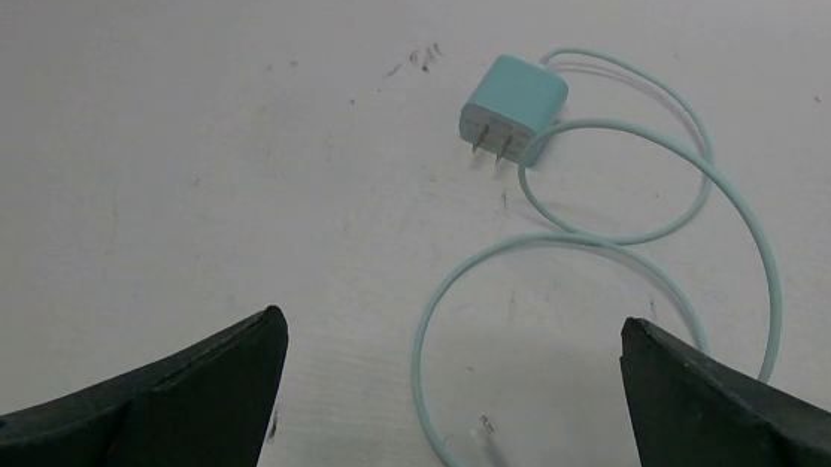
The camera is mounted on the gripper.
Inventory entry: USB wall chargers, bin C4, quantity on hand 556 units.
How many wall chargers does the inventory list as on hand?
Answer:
The inventory lists 556 units on hand.
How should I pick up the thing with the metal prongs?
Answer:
Grip its body, not the cord or prongs
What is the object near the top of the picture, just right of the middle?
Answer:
A teal plug-in power adapter
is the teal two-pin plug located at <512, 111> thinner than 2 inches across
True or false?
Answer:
true
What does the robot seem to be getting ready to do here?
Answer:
Possibly pick up the charger or its cable
